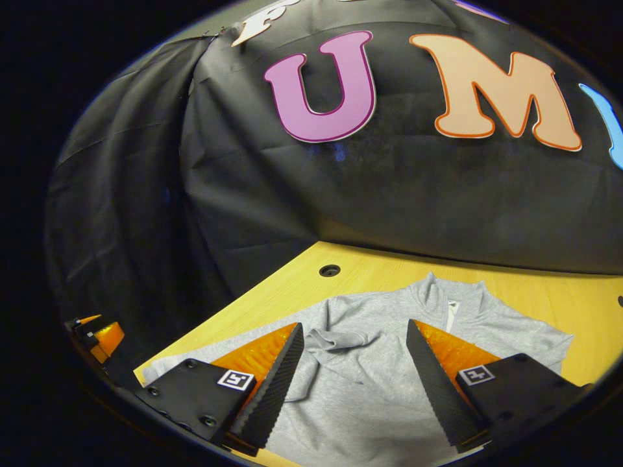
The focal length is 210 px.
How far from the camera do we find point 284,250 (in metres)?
0.693

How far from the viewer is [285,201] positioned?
0.579 metres

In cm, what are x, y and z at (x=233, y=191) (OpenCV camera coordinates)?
(-24.4, -14.4, 60.4)

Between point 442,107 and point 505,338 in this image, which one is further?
point 442,107

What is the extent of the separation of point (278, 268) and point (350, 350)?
501 mm

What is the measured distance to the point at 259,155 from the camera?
518 millimetres

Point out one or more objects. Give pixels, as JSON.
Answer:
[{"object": "yellow wooden table", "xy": [561, 292]}]

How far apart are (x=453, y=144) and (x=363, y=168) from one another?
8.30 inches

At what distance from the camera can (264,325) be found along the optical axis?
369 mm

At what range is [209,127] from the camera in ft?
1.638

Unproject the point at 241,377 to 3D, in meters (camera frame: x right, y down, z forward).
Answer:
(-0.036, 0.072, 0.068)

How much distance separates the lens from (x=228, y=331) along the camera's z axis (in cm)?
37.2

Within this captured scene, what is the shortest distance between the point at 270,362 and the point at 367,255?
50.0 cm

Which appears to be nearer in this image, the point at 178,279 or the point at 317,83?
the point at 317,83

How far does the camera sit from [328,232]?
0.609 meters

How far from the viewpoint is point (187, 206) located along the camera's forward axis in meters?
0.685

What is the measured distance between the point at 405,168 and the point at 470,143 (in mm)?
156

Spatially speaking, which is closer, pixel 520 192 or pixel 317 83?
pixel 520 192
